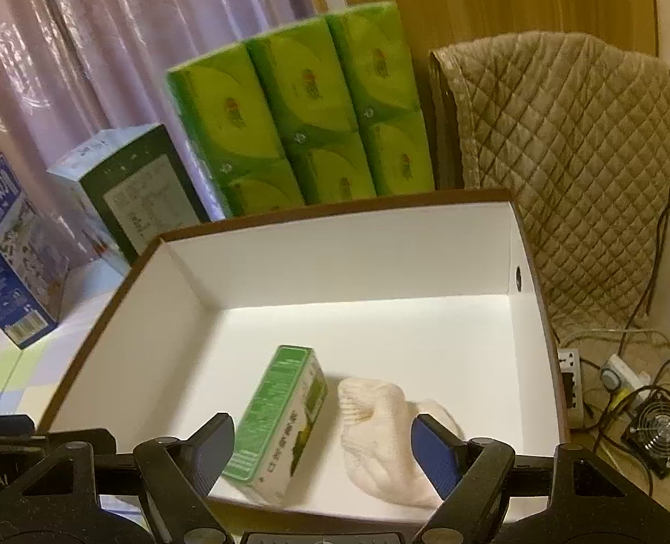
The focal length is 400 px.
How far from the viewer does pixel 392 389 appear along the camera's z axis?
264 mm

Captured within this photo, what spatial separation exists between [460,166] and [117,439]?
51.4 centimetres

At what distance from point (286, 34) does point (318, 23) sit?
0.034 m

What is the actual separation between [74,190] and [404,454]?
47.8 centimetres

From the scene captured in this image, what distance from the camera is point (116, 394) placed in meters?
0.313

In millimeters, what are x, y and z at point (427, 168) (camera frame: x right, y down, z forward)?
(115, -130, 487)

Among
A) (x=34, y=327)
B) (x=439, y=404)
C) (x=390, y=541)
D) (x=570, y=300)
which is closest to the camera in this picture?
(x=390, y=541)

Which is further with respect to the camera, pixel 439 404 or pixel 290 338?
pixel 290 338

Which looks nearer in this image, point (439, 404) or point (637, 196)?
point (439, 404)

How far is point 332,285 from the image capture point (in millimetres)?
402

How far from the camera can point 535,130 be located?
1.587 feet

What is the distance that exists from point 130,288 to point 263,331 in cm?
14.5

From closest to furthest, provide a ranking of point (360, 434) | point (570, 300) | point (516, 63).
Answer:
point (360, 434) → point (516, 63) → point (570, 300)

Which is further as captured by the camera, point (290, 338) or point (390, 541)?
point (290, 338)

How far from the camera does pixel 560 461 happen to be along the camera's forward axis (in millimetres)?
72

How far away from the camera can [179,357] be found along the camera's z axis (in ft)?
1.330

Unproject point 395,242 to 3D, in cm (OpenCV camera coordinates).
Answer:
(5.2, -2.6, 35.1)

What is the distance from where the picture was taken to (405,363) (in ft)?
1.123

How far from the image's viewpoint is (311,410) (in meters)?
0.306

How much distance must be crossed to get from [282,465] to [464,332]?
0.643 feet

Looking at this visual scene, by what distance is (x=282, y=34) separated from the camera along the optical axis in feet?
1.130

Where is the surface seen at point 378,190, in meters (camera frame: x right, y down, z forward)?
(0.052, -0.099, 0.479)

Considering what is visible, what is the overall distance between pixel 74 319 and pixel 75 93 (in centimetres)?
109.8
